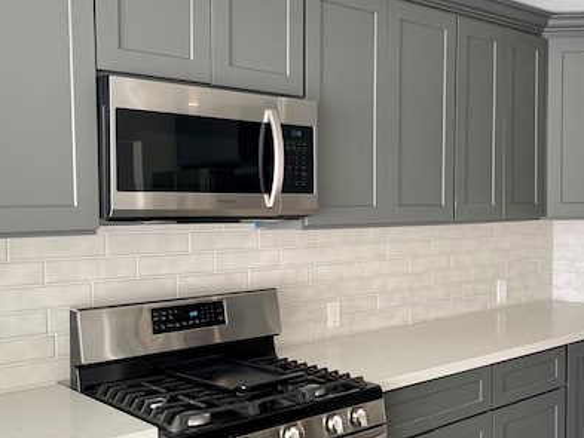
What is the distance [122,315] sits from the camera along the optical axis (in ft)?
7.91

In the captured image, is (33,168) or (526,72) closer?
(33,168)

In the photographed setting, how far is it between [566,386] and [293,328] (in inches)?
49.6

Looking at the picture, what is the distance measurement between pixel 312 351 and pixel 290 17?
1.25 meters

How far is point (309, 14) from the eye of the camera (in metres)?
2.65

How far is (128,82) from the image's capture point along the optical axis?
7.06 ft

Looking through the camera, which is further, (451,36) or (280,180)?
(451,36)

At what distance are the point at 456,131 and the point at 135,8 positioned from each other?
5.18ft

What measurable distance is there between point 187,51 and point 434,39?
1.24 meters

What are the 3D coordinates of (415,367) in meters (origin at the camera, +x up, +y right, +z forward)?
(-0.52, 0.43, 2.58)

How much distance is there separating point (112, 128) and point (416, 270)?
1.81m

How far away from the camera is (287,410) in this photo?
2087 mm

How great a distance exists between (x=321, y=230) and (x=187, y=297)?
708 millimetres

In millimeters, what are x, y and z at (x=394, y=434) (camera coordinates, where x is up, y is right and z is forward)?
(-727, 346, 2492)

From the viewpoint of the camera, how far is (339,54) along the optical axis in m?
2.76

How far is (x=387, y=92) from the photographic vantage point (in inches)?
116

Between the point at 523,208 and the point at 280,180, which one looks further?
the point at 523,208

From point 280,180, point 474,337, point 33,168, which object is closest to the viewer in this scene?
point 33,168

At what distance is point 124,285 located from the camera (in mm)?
2528

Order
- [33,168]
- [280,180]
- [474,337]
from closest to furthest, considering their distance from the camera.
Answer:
[33,168] < [280,180] < [474,337]

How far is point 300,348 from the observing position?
2.96m

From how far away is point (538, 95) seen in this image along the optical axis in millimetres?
3647

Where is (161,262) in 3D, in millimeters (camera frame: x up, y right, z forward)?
(-151, -455, 2626)
